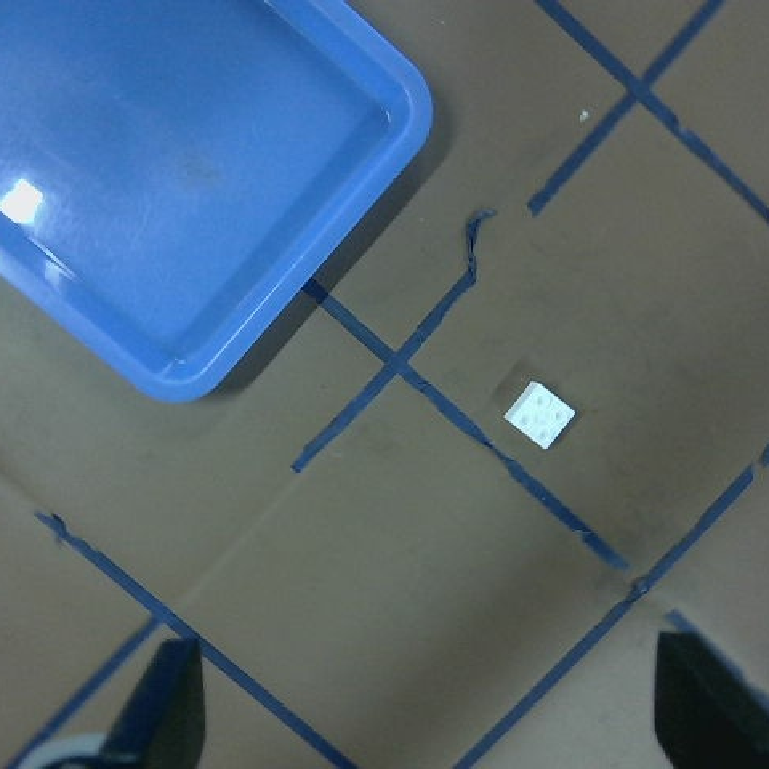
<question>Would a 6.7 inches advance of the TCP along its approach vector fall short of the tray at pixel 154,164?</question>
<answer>Yes</answer>
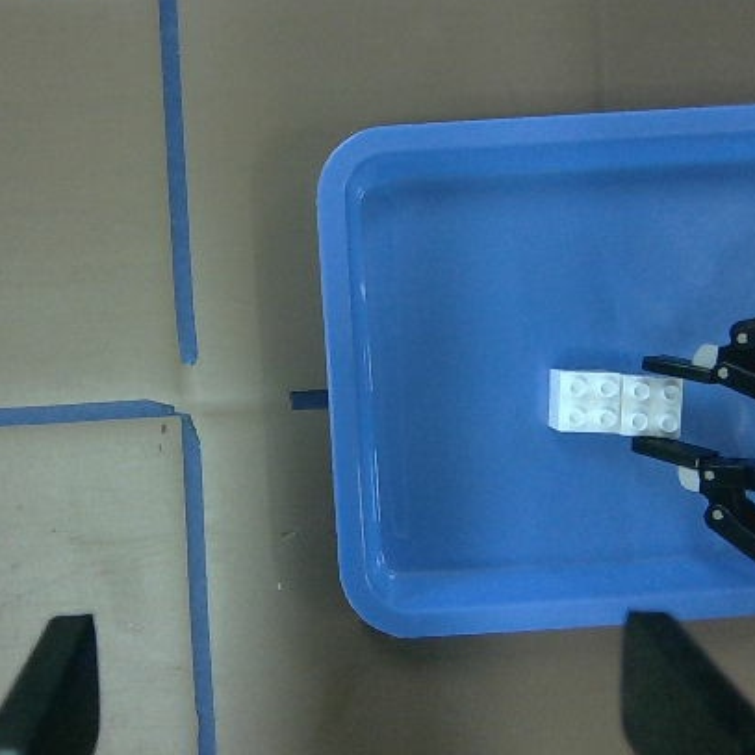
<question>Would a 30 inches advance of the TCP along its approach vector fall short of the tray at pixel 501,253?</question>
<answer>No</answer>
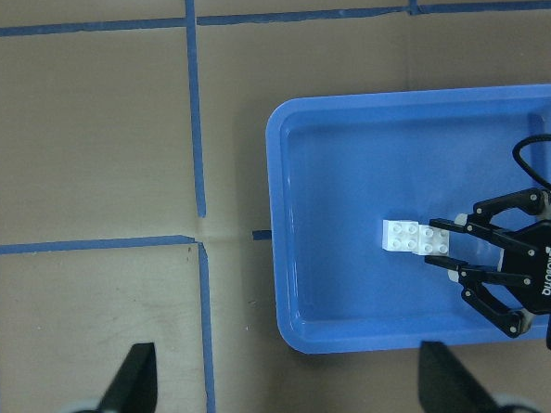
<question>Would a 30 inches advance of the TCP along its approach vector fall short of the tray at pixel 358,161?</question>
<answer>No</answer>
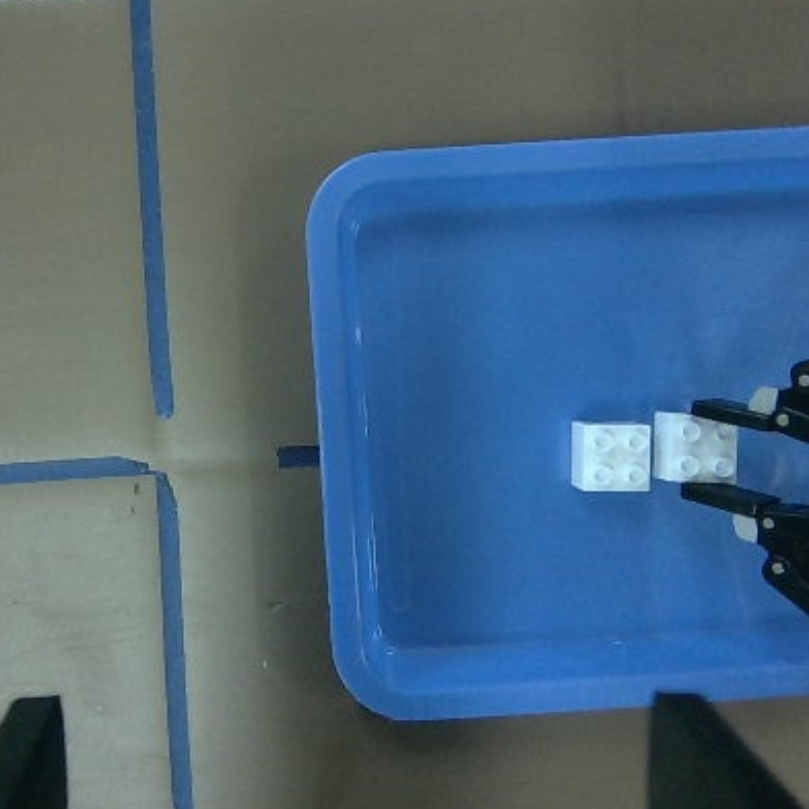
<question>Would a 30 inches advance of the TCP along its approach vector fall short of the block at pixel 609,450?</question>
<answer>No</answer>
